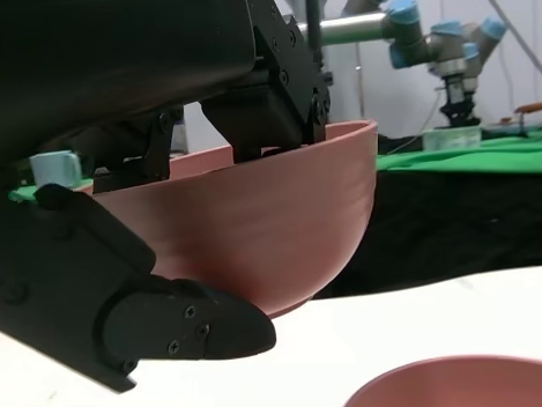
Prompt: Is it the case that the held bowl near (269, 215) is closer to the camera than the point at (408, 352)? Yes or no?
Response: Yes.

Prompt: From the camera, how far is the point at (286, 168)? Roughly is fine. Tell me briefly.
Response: Roughly 126mm from the viewpoint.

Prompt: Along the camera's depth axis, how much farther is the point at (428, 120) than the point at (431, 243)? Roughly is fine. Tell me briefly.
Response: By about 1057mm.

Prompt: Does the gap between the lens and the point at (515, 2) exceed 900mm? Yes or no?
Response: Yes.

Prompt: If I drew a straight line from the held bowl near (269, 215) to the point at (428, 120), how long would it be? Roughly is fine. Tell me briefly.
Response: Roughly 1894mm in a straight line.

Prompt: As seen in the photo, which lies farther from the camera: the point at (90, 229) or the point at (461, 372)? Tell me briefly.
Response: The point at (461, 372) is deeper.

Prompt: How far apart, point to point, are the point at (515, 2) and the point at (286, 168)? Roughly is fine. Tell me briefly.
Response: About 2287mm.

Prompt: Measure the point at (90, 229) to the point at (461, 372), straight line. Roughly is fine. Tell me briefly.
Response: I get 178mm.

